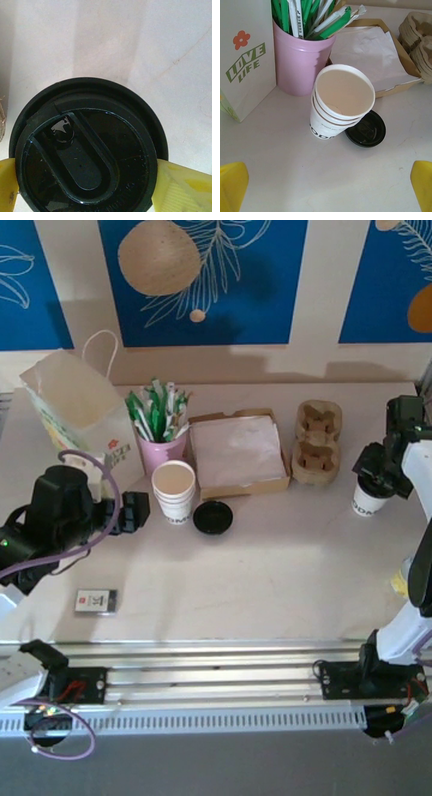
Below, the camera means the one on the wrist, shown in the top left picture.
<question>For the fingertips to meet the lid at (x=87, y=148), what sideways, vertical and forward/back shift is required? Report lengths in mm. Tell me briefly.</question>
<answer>Move 1 mm right, 16 mm up and 2 mm back.</answer>
